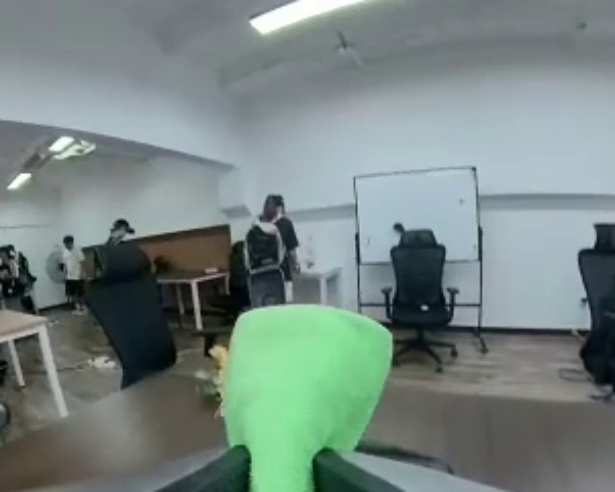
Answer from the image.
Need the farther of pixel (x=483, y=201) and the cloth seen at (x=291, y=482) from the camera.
Pixel (x=483, y=201)
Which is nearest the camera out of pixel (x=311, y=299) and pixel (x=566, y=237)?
Pixel (x=566, y=237)
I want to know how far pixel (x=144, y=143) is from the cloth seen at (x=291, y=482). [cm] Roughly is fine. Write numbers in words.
Three hundred thirteen centimetres
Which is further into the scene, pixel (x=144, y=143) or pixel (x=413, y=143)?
Pixel (x=413, y=143)
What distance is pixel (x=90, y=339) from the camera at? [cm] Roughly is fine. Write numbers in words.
Three hundred forty-six centimetres
